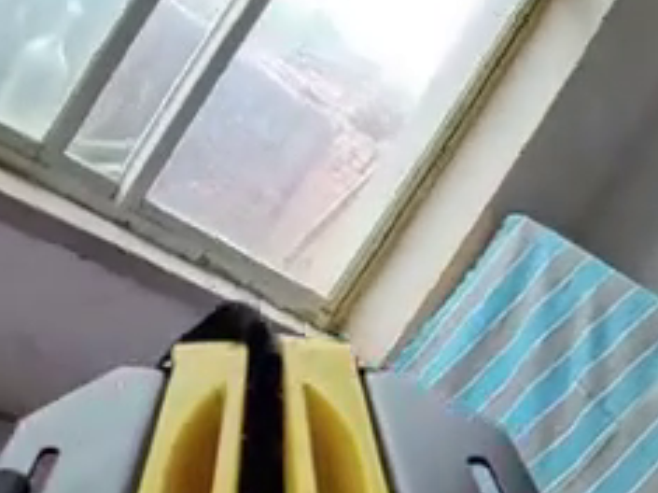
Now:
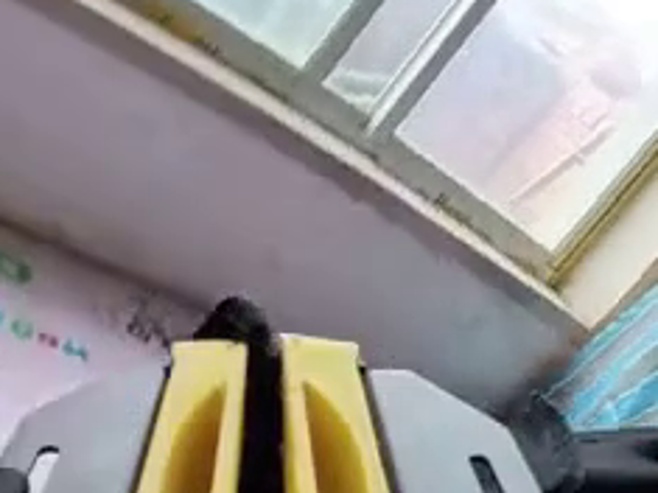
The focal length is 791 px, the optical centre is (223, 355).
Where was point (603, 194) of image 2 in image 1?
[371, 234]
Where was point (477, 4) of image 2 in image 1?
[215, 58]
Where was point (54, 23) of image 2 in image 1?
out of view
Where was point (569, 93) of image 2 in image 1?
[335, 139]
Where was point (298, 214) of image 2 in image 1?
[48, 294]
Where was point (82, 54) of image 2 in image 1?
out of view
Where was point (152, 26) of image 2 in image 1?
out of view
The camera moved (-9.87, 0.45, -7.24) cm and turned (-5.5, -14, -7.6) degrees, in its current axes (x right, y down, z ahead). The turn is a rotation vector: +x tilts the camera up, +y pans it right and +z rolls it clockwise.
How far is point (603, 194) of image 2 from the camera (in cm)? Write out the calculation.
Match in image 1: (371, 234)
Lens distortion: too large to triangulate
Depth by eye ≈ 229.5 cm
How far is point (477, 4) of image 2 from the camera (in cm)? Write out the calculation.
Match in image 1: (215, 58)
Lens distortion: too large to triangulate
Depth by eye ≈ 177.4 cm
